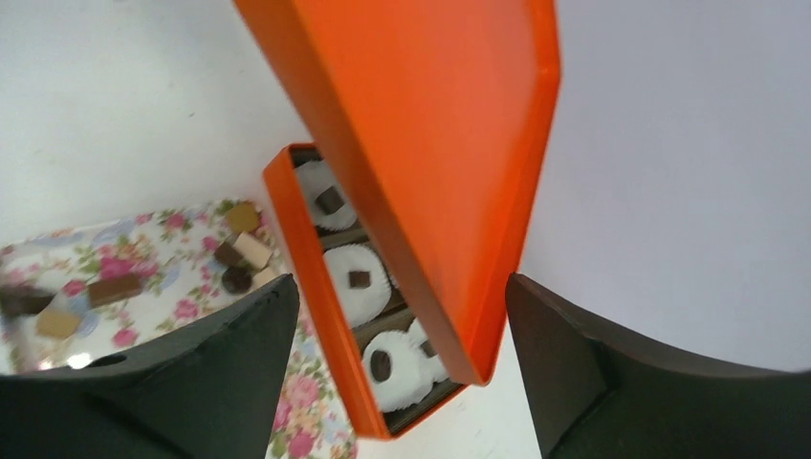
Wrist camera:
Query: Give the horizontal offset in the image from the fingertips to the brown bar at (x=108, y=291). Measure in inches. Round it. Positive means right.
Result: -9
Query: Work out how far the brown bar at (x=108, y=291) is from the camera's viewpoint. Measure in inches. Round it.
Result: 13
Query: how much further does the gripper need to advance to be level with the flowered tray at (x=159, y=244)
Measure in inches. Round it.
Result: 6
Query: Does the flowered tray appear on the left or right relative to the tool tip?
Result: left
